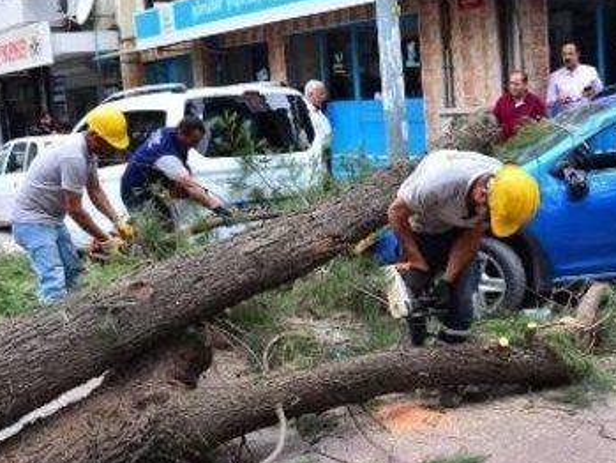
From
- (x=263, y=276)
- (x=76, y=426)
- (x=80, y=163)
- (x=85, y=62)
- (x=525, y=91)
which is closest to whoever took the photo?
(x=76, y=426)

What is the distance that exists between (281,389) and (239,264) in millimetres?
663

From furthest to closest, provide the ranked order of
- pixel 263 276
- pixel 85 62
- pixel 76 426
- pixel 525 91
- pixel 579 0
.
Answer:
1. pixel 85 62
2. pixel 579 0
3. pixel 525 91
4. pixel 263 276
5. pixel 76 426

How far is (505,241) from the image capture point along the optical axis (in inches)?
262

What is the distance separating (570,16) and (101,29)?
12702mm

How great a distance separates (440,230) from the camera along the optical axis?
506cm

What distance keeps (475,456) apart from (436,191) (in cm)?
118

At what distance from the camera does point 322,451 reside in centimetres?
474

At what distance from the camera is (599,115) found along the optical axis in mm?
6820

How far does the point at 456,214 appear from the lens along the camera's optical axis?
4746 mm

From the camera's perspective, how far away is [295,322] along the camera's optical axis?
5902mm

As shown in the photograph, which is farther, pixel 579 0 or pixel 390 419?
pixel 579 0

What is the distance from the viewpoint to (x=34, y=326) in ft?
13.7

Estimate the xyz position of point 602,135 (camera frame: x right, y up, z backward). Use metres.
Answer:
(1.95, 0.64, -6.77)

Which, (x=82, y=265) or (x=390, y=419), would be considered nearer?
(x=390, y=419)

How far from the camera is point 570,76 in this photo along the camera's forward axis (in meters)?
10.5

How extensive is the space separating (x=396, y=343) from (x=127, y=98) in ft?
20.8

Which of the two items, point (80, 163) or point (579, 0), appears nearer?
point (80, 163)

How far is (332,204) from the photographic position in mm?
5585

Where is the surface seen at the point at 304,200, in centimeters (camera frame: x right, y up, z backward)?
(-2, 21, -689)

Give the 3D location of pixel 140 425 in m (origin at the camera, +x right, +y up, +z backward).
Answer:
(-0.66, -0.76, -4.09)

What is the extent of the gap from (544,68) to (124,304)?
30.8 ft

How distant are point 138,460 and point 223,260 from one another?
1.15 meters
